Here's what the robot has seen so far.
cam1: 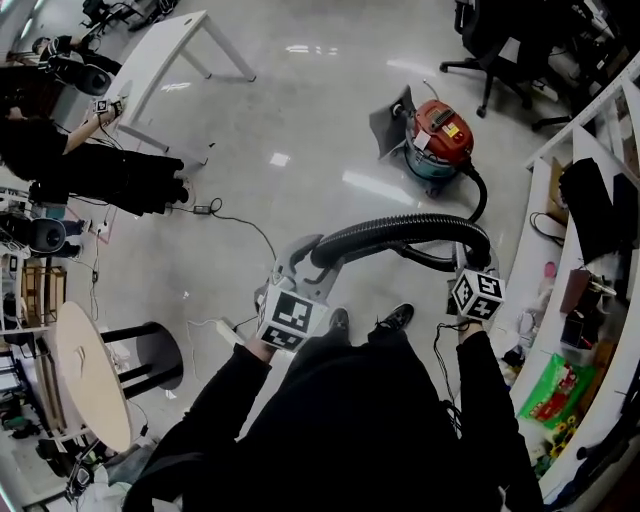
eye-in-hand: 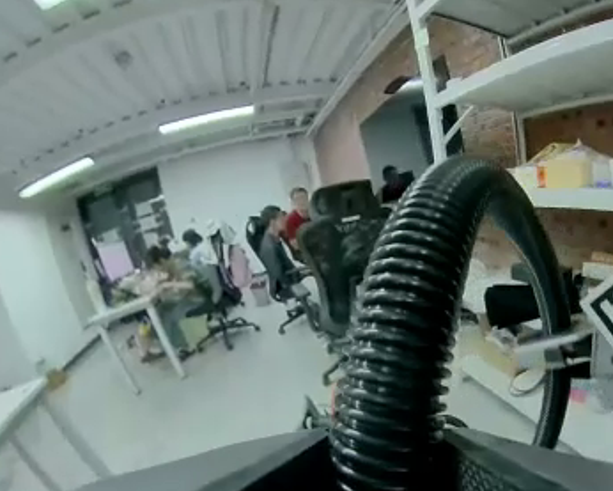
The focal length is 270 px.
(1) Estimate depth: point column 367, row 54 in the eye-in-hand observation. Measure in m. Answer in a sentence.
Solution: I'd estimate 2.54 m.
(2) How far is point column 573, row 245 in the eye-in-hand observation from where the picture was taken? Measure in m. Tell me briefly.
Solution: 0.96 m or so.
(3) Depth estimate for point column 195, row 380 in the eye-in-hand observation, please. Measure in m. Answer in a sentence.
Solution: Its depth is about 2.15 m.
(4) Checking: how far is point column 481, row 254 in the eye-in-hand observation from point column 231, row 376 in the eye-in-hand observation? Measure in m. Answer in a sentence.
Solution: It's about 2.20 m.
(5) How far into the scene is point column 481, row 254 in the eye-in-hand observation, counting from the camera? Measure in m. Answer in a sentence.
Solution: It's about 1.70 m away.
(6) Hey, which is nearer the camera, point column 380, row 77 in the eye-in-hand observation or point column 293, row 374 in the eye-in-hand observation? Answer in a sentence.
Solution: I'd say point column 293, row 374 in the eye-in-hand observation.
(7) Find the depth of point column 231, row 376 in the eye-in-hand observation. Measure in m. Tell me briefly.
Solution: Roughly 2.05 m from the viewpoint.
